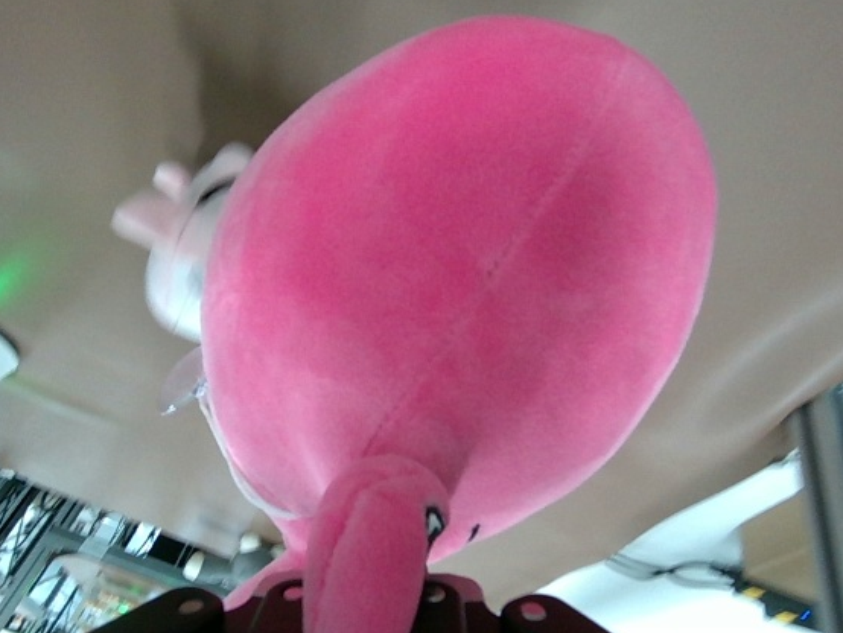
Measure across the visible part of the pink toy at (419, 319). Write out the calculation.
True span ≈ 14.8 cm
Opposite edges: (258, 500), (648, 63)
Span in pixels = √((648 − 258)² + (500 − 63)²) = 586 px
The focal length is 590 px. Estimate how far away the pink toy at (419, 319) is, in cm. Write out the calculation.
Depth = focal length × true span ÷ span in pixels = 590 × 14.8 ÷ 586 = 14.9 cm
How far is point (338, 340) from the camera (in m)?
0.134
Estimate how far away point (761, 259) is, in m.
0.435
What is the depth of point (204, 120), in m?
0.471
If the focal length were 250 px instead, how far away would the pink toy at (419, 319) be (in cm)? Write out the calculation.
Depth = focal length × true span ÷ span in pixels = 250 × 14.8 ÷ 586 = 6.3 cm
